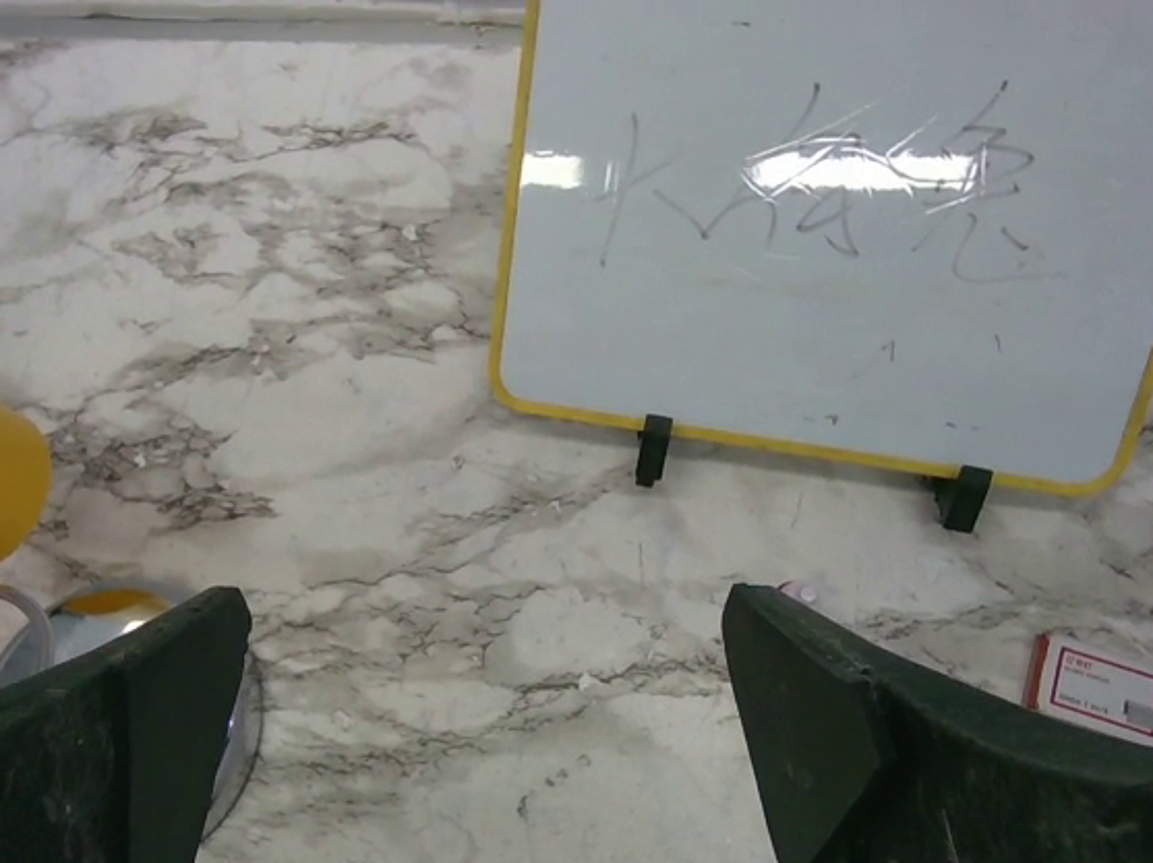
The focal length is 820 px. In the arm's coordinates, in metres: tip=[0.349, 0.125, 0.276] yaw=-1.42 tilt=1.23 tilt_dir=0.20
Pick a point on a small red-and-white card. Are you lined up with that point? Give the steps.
Small red-and-white card: at (1102, 686)
Going straight down, the gripper lands at: (570, 718)
Error right in the picture ≈ 0.238 m
Error up in the picture ≈ 0.007 m
Picture right, in the arm's axes = (cos(yaw), sin(yaw)) = (cos(-1.42), sin(-1.42)) = (0.150, -0.989)
Picture up, in the arm's axes = (-sin(yaw), cos(yaw)) = (0.989, 0.150)
Move = error right · picture right + error up · picture up = 0.238 · (0.150, -0.989) + 0.007 · (0.989, 0.150) = (0.043, -0.234) m
Goal = tip + move = (0.349, 0.125) + (0.043, -0.234) = (0.392, -0.109) m
Distance to move = √(0.043² + (-0.234)²) = 0.238 m
Lined up (within 0.02 m)? 0.238 ≥ 0.02, so no
